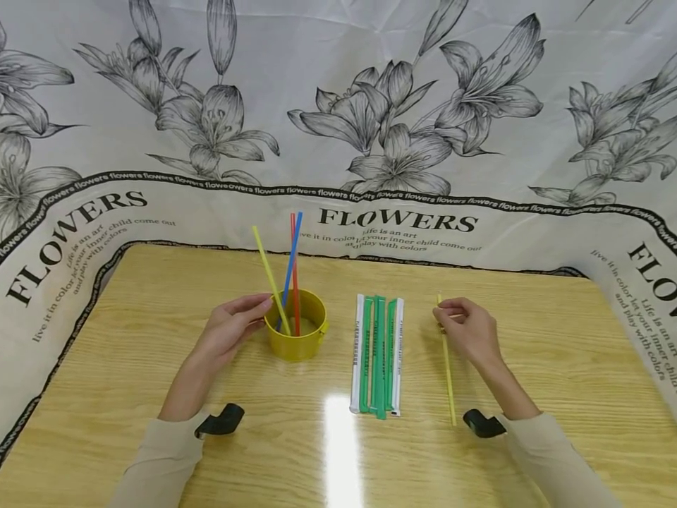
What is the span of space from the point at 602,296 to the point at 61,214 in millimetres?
1033

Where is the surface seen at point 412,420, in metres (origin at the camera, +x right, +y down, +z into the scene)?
(0.113, 0.285, 0.533)

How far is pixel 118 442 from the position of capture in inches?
17.99

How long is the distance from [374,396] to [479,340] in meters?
0.19

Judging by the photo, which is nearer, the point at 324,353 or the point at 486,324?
the point at 486,324

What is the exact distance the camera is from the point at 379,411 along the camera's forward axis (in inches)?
21.06

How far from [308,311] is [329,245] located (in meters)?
0.16

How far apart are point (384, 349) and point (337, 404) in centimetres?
13.0

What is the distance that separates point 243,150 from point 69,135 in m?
0.25

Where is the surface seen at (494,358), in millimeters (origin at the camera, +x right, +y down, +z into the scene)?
(213, 158, 480)

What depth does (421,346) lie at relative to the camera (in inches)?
24.27

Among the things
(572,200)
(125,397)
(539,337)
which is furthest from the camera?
(539,337)

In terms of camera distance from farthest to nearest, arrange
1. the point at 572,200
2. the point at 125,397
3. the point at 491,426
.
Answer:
the point at 572,200 → the point at 125,397 → the point at 491,426

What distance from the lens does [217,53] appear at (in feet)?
1.26

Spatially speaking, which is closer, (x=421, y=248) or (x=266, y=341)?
(x=266, y=341)

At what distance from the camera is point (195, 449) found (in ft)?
1.25

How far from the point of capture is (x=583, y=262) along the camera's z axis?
0.75 metres

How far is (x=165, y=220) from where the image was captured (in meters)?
0.65

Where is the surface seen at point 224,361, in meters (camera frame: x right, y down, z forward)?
(-0.155, 0.162, 0.452)

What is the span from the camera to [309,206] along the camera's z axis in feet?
2.01

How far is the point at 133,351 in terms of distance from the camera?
55.4 cm

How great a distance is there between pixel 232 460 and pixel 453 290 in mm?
507
